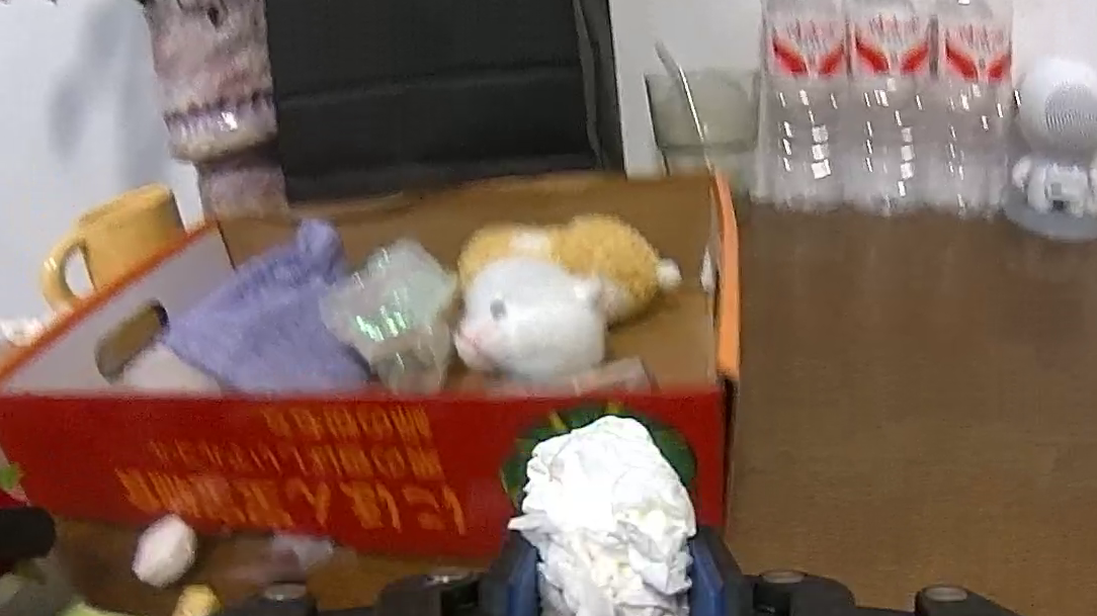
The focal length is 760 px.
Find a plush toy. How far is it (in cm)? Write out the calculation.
Location: (604, 250)
Edges: (472, 236), (677, 286)
Size in the image = √((677 − 472)² + (286 − 236)²) = 211 px
Actual size ≈ 10.8 cm
Distance = focal length × actual size / size in the image = 760 × 10.8 / 211 = 38.9 cm
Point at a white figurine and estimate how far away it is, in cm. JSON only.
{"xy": [1066, 103], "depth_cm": 44.8}
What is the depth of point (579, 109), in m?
0.481
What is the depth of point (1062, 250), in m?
0.464
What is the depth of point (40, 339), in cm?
29.4
